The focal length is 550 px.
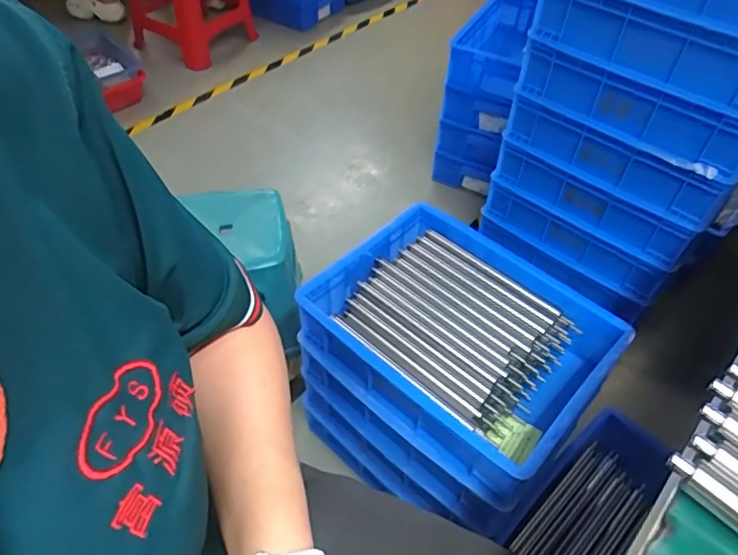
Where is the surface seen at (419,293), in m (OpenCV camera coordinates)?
(0.078, 0.025, 0.847)

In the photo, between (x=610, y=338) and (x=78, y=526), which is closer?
(x=78, y=526)

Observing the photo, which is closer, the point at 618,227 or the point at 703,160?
the point at 703,160

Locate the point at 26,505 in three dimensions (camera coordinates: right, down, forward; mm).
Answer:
(-117, 78, 187)

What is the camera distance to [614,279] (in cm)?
107.7

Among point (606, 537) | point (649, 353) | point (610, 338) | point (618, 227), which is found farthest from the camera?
point (649, 353)

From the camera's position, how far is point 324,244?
1.488 metres

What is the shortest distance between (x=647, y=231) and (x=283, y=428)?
874 mm

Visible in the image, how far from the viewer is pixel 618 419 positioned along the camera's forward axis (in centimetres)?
100.0

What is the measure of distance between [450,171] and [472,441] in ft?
3.324

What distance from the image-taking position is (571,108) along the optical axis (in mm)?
940

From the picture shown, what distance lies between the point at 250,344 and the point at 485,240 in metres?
0.606

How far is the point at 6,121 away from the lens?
0.619 ft

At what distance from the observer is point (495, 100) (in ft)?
4.336

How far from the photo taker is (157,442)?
231 mm

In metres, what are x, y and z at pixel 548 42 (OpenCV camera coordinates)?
(0.298, -0.390, 0.906)

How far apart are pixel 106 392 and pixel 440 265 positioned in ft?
2.310

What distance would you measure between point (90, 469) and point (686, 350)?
50.33 inches

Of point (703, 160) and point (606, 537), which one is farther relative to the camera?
point (606, 537)

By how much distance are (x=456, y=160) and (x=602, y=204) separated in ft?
1.804

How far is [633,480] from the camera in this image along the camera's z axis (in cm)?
95.6

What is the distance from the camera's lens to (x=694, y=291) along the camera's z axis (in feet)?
3.993

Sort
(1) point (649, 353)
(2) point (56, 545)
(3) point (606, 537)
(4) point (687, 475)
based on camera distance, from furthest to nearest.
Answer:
(1) point (649, 353), (3) point (606, 537), (4) point (687, 475), (2) point (56, 545)
